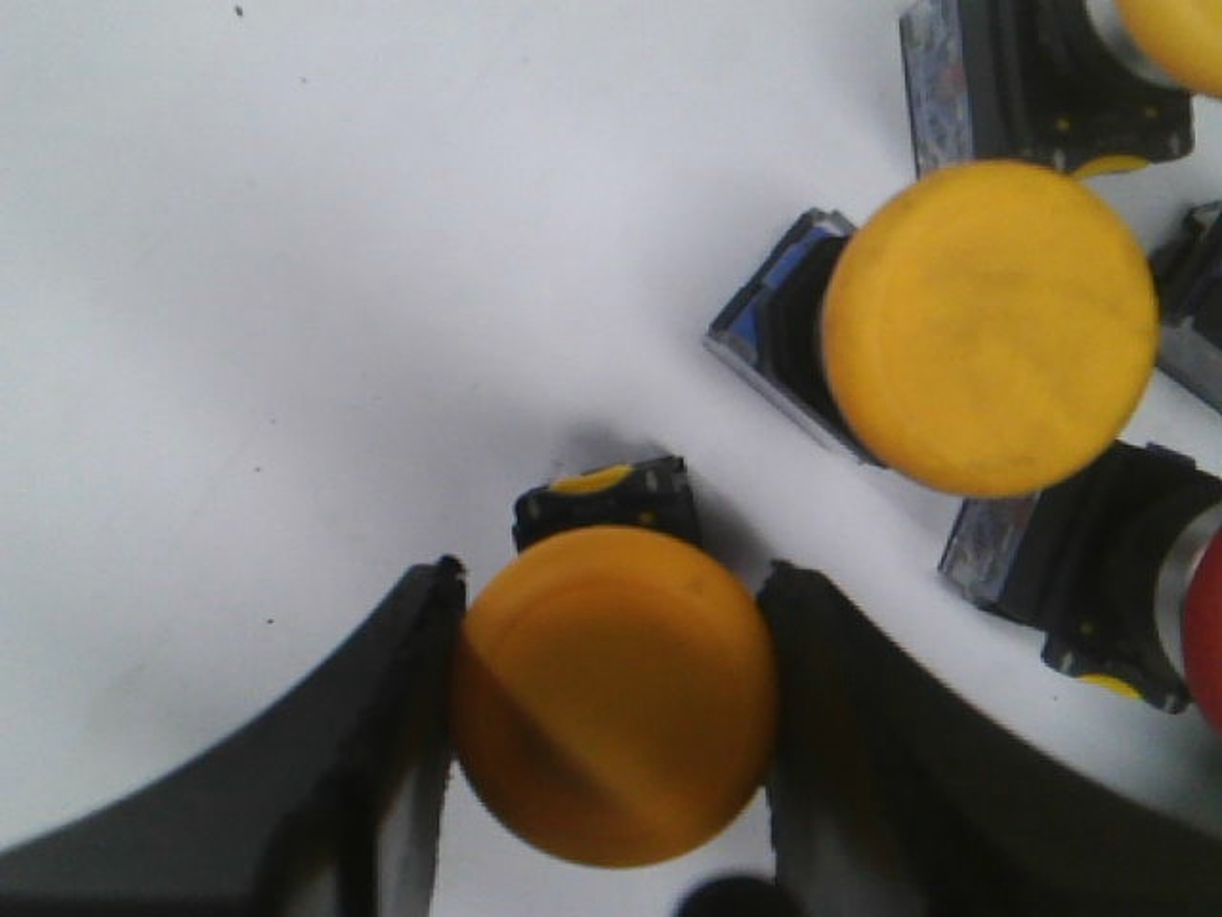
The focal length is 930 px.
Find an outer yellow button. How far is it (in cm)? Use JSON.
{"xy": [990, 310], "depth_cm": 10.5}
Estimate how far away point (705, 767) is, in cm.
10.8
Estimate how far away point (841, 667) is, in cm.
9.5
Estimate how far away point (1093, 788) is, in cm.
7.4
